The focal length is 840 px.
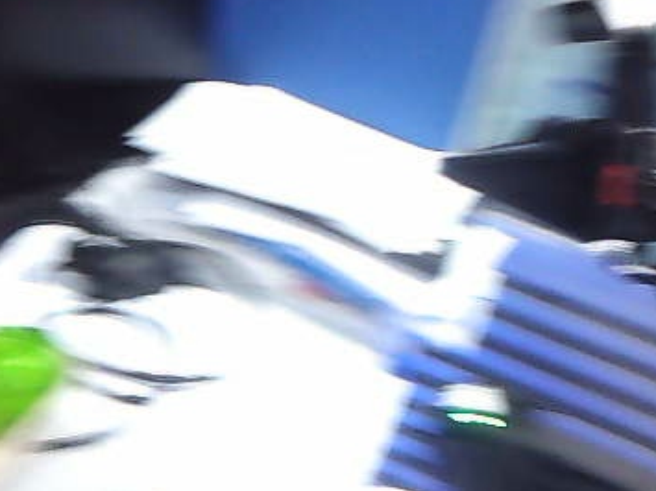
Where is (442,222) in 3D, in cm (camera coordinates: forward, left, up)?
(91.4, -12.5, 2.5)

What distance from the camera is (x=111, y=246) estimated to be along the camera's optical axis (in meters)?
0.833

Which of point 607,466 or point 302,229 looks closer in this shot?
point 607,466

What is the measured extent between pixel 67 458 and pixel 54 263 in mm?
261

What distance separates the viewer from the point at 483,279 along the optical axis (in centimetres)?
93.0

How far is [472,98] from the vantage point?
1016 millimetres

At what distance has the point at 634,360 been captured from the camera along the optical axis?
0.896m

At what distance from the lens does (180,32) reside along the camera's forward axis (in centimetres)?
102.9

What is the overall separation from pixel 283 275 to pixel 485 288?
224 millimetres

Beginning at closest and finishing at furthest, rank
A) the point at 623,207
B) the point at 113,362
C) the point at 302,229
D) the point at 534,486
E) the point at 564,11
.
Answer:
the point at 623,207 < the point at 564,11 < the point at 534,486 < the point at 113,362 < the point at 302,229

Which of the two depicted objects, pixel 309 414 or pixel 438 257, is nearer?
pixel 309 414

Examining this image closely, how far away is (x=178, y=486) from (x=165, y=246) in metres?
0.298

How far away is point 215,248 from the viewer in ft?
2.968

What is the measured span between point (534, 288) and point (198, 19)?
534mm

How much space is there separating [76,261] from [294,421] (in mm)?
269

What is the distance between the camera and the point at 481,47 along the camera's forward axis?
98.6cm

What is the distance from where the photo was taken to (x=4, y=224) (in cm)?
87.2

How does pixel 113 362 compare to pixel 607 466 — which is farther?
pixel 113 362

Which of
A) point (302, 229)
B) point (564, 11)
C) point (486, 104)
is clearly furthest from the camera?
point (486, 104)

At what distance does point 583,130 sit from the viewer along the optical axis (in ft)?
1.373

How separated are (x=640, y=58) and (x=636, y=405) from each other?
51.0cm

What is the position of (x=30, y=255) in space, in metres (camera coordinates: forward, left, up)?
(0.846, 0.299, -0.010)

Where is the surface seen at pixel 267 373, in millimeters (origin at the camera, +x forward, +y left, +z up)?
(779, 56, -118)
